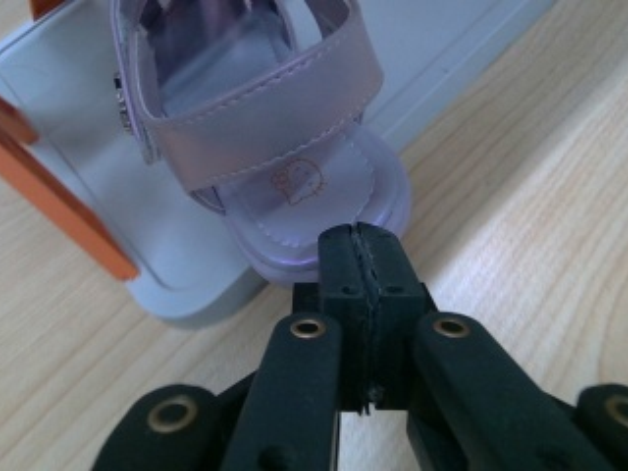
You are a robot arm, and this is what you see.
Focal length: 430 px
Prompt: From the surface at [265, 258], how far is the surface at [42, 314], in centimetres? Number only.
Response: 11

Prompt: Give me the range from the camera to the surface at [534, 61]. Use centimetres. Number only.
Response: 16

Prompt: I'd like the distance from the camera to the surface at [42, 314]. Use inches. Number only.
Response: 6

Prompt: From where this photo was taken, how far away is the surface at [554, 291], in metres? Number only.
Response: 0.12

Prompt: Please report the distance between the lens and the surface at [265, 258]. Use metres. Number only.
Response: 0.11

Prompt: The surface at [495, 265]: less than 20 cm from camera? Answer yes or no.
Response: yes

